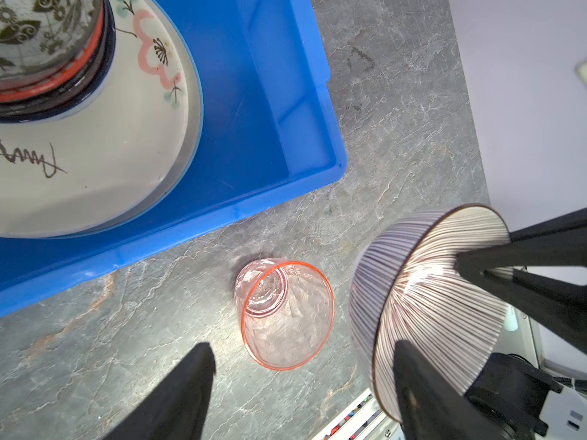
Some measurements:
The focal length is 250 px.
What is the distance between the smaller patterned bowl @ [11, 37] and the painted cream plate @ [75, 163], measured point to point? The smaller patterned bowl @ [11, 37] and the painted cream plate @ [75, 163] are 3.0 inches apart.
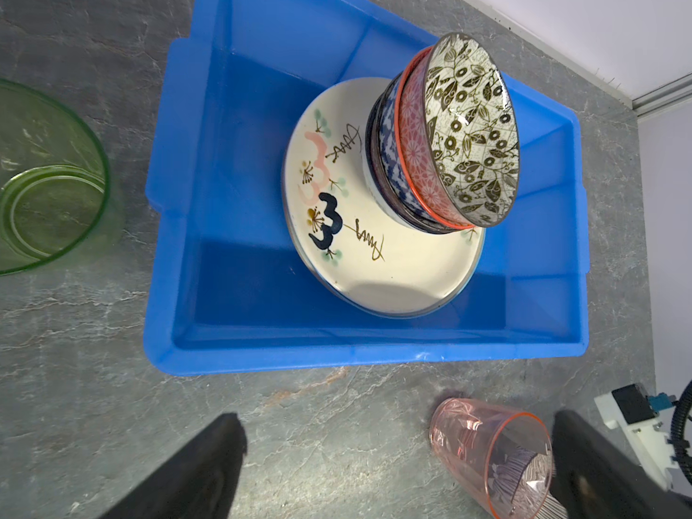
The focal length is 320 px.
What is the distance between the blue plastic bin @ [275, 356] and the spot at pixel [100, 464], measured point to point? The blue plastic bin @ [275, 356] and the spot at pixel [100, 464] are 6.1 inches apart.
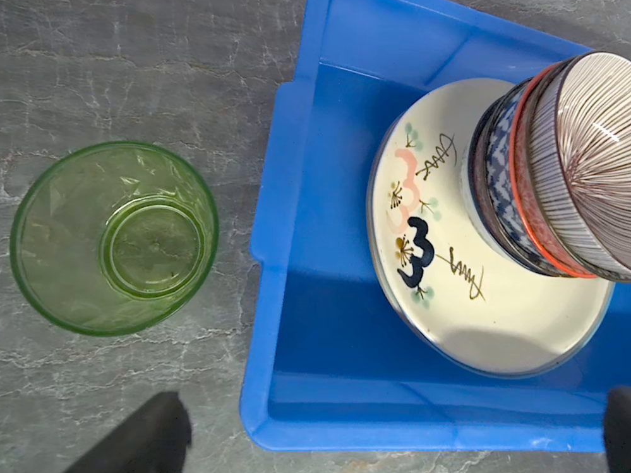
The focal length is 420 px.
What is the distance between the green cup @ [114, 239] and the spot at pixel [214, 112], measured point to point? The green cup @ [114, 239] and the spot at pixel [214, 112] are 4.0 inches apart.
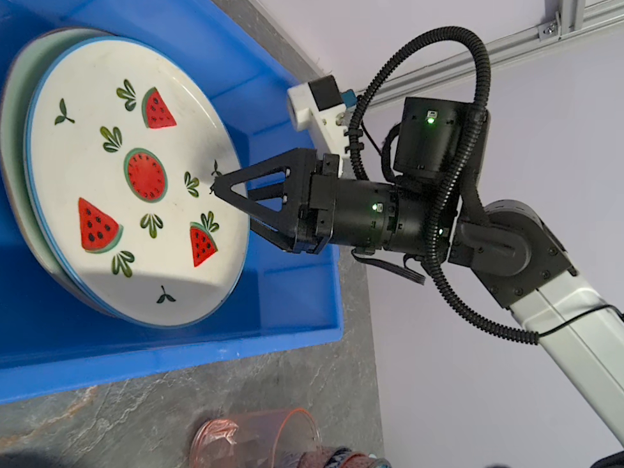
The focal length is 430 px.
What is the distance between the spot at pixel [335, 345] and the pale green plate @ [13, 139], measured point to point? The spot at pixel [335, 345] and the pale green plate @ [13, 139] are 20.2 inches apart.
